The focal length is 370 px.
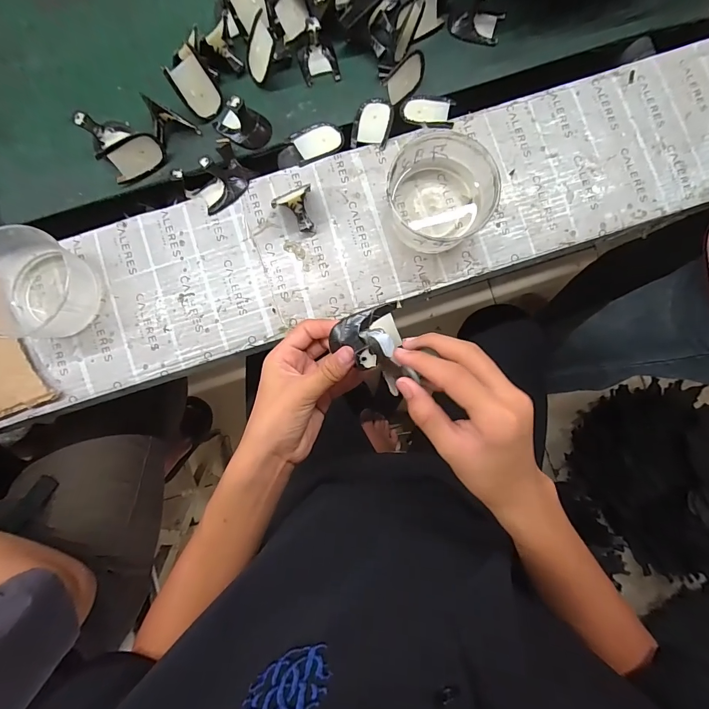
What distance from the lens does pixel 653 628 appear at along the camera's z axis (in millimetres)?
1103

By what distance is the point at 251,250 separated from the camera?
447 mm

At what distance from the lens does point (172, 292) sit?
0.441 metres

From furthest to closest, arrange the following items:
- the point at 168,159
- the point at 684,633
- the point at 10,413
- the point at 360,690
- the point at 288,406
the point at 684,633 → the point at 168,159 → the point at 10,413 → the point at 288,406 → the point at 360,690

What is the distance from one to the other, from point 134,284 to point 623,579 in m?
1.510

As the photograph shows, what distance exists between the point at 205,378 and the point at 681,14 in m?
1.222

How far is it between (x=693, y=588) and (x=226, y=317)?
5.138 feet

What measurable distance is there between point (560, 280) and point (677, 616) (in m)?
1.088

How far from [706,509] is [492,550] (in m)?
1.210

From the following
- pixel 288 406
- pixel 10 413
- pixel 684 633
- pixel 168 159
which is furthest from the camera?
pixel 684 633

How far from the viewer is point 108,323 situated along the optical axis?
437 millimetres

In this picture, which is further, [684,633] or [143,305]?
[684,633]

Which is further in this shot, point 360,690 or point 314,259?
point 314,259

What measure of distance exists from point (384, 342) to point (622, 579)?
1.373 meters

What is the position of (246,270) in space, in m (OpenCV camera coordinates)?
(-0.130, -0.101, 0.445)

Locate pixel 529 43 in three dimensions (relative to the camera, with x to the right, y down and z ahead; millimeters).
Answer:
(233, -414, 492)

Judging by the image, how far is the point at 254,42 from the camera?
45.9 centimetres

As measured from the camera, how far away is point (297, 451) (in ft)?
1.052

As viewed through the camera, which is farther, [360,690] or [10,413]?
[10,413]

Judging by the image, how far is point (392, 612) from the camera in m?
0.223

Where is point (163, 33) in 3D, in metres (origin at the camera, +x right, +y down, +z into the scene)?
(-0.255, -0.428, 0.494)

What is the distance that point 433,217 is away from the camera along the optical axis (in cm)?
43.9

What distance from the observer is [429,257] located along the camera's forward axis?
0.448 m
